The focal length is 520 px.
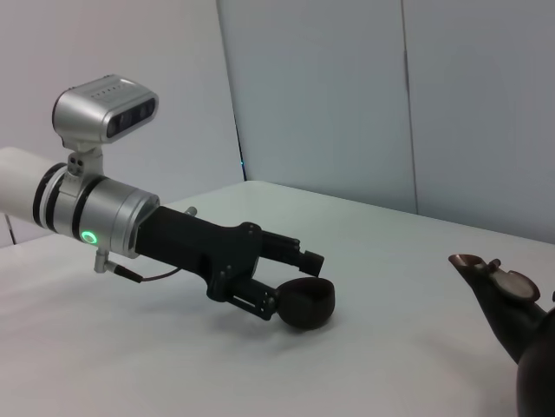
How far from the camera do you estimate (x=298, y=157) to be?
86.4 cm

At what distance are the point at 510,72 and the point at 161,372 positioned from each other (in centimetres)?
44.1

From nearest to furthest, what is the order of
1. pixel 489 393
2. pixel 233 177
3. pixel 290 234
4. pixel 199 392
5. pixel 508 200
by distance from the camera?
pixel 489 393
pixel 199 392
pixel 508 200
pixel 290 234
pixel 233 177

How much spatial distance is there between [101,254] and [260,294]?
0.149m

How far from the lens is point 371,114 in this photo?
712 millimetres

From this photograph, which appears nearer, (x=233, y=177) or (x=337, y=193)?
(x=337, y=193)

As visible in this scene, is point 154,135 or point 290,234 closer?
point 290,234

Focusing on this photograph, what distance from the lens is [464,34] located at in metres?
0.570

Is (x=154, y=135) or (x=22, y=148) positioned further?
(x=154, y=135)

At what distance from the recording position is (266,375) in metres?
0.377

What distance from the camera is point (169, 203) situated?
911 millimetres

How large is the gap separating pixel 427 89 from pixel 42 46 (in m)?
0.542

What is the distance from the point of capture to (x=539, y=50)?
20.13 inches

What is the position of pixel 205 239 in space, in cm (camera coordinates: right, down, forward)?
(-6.0, 2.3, 40.5)

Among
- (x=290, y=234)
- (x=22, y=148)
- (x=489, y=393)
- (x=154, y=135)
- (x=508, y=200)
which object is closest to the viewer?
(x=489, y=393)

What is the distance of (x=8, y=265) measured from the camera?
70.3 cm

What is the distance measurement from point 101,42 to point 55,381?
22.30 inches

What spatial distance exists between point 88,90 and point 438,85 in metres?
0.404

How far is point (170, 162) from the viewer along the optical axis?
35.67 inches

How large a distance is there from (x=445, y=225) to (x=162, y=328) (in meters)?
0.342

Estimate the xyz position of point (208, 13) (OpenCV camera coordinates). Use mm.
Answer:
(-128, -335, 903)

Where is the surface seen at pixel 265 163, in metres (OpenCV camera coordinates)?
(-0.032, -0.083, 0.944)

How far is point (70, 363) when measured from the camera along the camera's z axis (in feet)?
1.416
